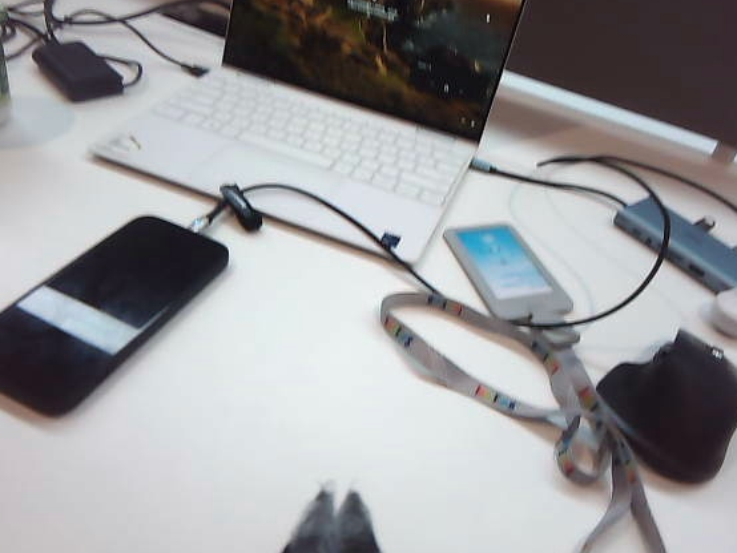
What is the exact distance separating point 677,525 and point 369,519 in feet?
0.565

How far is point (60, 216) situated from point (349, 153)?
245mm

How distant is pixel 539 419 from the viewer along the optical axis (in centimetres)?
37.3

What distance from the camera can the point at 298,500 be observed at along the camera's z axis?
1.047 ft

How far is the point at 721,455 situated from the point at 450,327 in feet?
0.594

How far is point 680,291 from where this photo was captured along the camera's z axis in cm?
48.6

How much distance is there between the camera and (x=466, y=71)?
59.3 centimetres

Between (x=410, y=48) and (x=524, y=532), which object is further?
(x=410, y=48)

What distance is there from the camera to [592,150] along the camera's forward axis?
646 millimetres

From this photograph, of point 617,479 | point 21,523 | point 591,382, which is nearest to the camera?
point 21,523

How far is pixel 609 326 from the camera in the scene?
44.6 cm

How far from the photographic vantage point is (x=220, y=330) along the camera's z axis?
0.398 m

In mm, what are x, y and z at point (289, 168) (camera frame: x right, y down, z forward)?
(-70, -96, 535)

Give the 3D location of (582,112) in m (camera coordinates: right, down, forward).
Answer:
(0.255, -0.197, 0.714)

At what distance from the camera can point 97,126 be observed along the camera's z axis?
55.7 centimetres

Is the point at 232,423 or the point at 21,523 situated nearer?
the point at 21,523

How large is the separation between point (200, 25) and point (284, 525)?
64.3cm

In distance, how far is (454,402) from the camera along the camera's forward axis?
14.83 inches

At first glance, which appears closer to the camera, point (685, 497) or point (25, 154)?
point (685, 497)

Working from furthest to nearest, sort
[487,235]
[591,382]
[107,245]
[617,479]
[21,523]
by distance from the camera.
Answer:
1. [487,235]
2. [107,245]
3. [591,382]
4. [617,479]
5. [21,523]

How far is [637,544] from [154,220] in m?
0.376

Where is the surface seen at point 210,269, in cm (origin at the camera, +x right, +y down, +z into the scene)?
(-10.9, -0.5, 42.4)

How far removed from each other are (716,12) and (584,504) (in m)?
0.515
